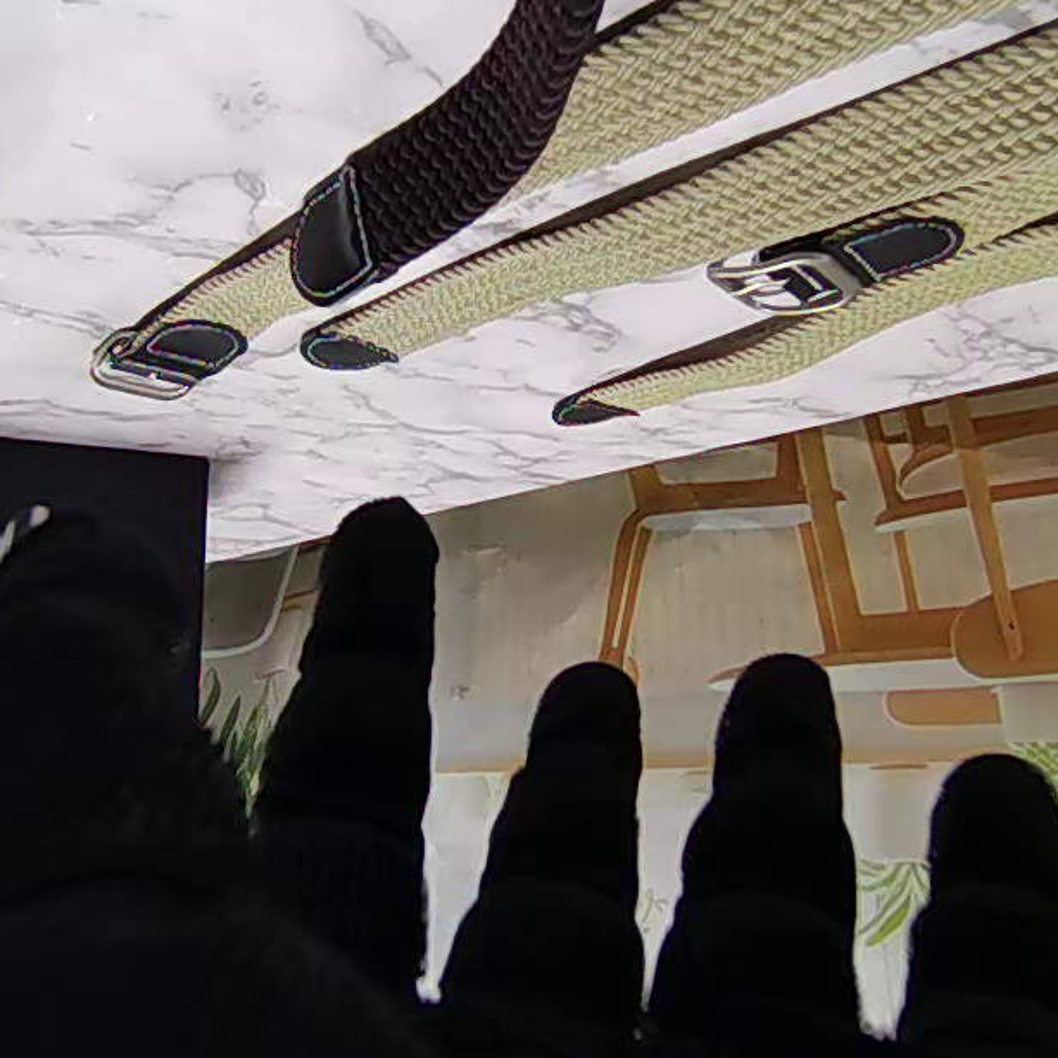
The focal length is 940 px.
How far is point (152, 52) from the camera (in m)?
0.209
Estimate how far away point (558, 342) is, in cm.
38.1
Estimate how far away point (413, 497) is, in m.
0.618
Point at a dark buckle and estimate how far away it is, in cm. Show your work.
Location: (793, 285)
Opposite edges: (725, 293), (855, 276)
Apparent size = sqrt((855 - 725)^2 + (293 - 276)^2) = 131 px
True size: about 4.5 cm
Distance from the camera = focal length * true size / apparent size = 940 * 4.5 / 131 = 32.3 cm
